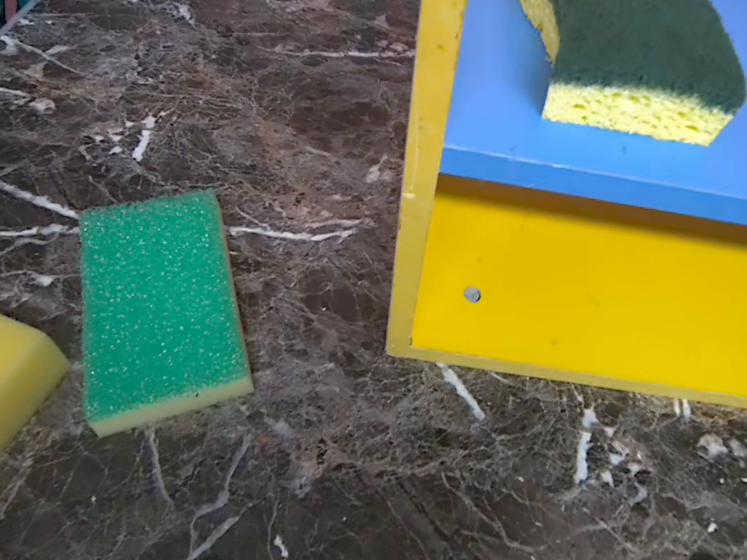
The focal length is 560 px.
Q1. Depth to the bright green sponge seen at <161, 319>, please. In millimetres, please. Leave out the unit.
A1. 271

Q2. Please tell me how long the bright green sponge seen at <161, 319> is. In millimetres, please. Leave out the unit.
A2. 115

